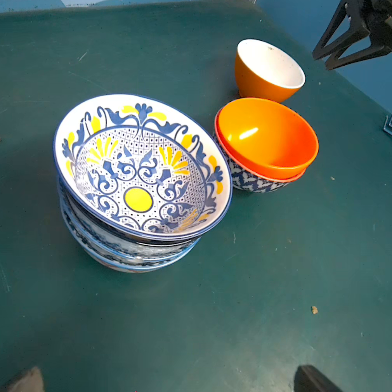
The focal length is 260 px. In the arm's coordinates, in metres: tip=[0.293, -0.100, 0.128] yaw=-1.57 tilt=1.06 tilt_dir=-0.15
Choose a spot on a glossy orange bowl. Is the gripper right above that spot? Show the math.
Glossy orange bowl: pixel (268, 137)
Going straight down, the gripper lands at: (129, 384)
Gap right in the image ≈ 0.142 m
Gap up in the image ≈ 0.239 m
Image right, in the arm's axes = (cos(yaw), sin(yaw)) = (cos(-1.57), sin(-1.57)) = (0.001, -1.000)
Image up, in the arm's axes = (-sin(yaw), cos(yaw)) = (1.000, 0.001)
Move = gap right × image right + gap up × image up = 0.142 × (0.001, -1.000) + 0.239 × (1.000, 0.001) = (0.239, -0.142) m
New position = tip + move = (0.293, -0.100) + (0.239, -0.142) = (0.532, -0.242) m
Length of the move = √(0.239² + (-0.142)²) = 0.278 m
Lined up (within 0.02 m)? 0.278 ≥ 0.02, so no
